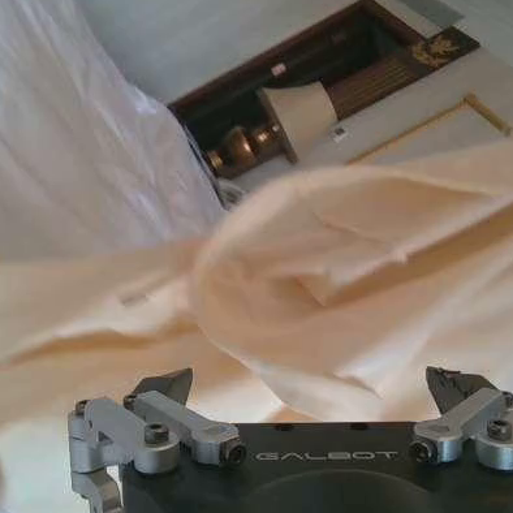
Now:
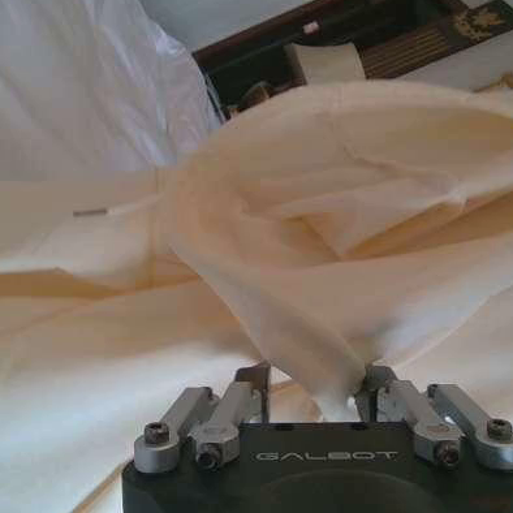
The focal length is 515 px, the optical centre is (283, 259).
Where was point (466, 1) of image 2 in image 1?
[421, 32]
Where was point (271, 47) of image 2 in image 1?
[243, 91]
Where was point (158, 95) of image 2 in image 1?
[145, 155]
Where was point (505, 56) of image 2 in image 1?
[464, 79]
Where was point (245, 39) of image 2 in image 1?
[217, 87]
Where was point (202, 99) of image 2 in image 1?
[185, 151]
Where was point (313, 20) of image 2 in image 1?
[280, 62]
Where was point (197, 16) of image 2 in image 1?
[169, 70]
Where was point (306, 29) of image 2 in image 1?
[274, 71]
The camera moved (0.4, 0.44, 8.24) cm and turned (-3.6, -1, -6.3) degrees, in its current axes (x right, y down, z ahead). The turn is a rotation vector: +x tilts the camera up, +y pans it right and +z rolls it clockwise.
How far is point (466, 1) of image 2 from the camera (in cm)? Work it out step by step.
Same point in image 1: (421, 32)
Lens distortion: small
Without the rotation = (421, 32) rotated by (3.6, 1, 6.3) degrees = (462, 9)
Parallax in y = 9 − 1 = 8 px, too small to triangulate
Depth by eye ≈ 299.0 cm
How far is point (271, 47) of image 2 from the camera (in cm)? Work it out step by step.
Same point in image 1: (243, 91)
Lens distortion: small
Without the rotation = (243, 91) rotated by (3.6, 1, 6.3) degrees = (272, 52)
Parallax in y = 52 − 47 = 5 px, too small to triangulate
Depth by eye ≈ 354.2 cm
